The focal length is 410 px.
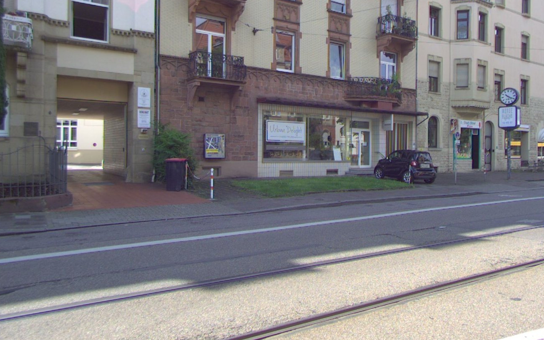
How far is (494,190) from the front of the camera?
56.3ft

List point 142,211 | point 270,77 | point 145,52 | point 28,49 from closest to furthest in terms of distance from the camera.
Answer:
point 142,211, point 28,49, point 145,52, point 270,77

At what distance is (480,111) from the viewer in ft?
97.0

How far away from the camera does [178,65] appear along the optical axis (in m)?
17.3

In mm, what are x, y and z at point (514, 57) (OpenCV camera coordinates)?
(19167, -8528, 32086)

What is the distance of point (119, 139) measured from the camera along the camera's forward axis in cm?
2007

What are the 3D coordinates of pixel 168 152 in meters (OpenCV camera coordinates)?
(-3.63, -0.60, 14.33)

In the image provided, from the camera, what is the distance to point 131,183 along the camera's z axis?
49.0 feet

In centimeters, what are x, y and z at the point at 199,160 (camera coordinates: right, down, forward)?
(-320, -42, 1800)

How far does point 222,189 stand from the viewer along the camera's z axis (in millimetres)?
13760

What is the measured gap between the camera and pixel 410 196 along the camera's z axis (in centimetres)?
1429

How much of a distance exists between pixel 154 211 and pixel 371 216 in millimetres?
5140

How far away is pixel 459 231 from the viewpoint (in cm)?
774

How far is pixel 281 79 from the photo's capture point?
20167 mm

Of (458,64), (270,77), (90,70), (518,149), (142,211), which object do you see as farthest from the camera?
(518,149)

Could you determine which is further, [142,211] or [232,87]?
[232,87]

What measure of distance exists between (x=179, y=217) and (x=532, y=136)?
34505 mm

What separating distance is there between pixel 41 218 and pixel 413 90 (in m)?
22.6

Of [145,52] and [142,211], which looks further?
[145,52]

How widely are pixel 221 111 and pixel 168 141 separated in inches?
166

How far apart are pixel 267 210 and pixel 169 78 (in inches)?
356

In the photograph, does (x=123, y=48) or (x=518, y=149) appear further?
(x=518, y=149)

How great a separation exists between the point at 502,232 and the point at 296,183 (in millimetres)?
7487
